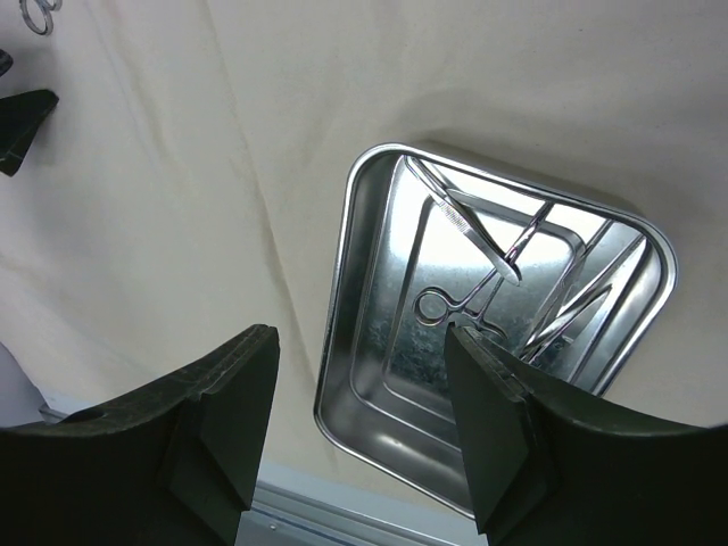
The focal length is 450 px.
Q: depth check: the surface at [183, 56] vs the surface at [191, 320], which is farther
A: The surface at [191, 320]
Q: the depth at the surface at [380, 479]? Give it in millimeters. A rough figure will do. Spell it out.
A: Four hundred ten millimetres
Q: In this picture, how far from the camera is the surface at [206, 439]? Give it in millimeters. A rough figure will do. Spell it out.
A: Eighty-five millimetres
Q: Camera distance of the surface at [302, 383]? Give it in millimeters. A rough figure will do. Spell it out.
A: Three hundred ninety-nine millimetres
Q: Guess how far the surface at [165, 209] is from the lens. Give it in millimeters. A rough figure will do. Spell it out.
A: Three hundred seventy-seven millimetres
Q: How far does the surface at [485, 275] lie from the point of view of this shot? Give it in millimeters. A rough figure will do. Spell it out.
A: Two hundred seventy-three millimetres
